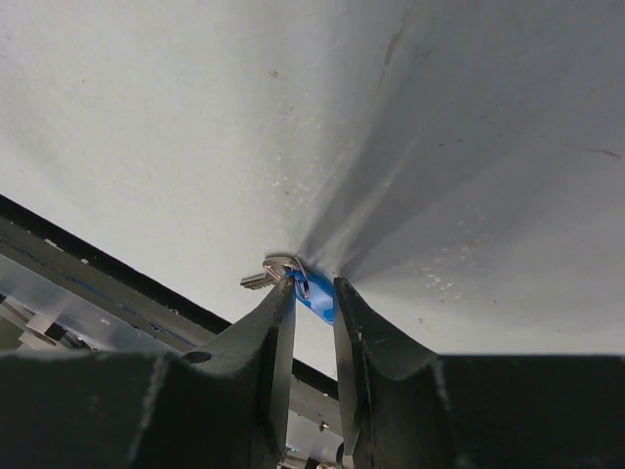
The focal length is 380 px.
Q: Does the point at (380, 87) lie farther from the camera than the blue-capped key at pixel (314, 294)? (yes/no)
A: no
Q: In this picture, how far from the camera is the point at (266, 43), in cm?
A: 8.5
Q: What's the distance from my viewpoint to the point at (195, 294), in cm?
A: 24.4
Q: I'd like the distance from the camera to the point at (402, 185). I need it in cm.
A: 10.1
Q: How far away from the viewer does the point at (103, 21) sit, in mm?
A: 98
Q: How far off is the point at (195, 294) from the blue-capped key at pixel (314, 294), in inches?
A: 4.3
